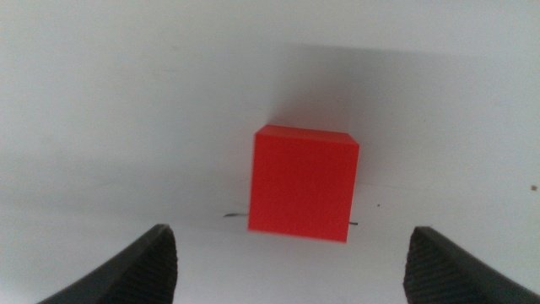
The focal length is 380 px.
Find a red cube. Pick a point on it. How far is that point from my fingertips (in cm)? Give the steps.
Where the fingertips would meet: pixel (287, 256), depth ≈ 11.9 cm
Red cube: pixel (305, 159), depth ≈ 16.9 cm
Ahead = object depth − fingertip depth = 16.9 − 11.9 = 5.0 cm
Right of the fingertips ≈ 1.1 cm
Down from the fingertips ≈ -3.0 cm
Distance = √(ahead² + right² + down²) = √(5.0² + 1.1² + (-3.0)²) = 5.9 cm
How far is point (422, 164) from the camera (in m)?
0.219
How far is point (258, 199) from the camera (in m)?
0.176
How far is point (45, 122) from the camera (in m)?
0.240
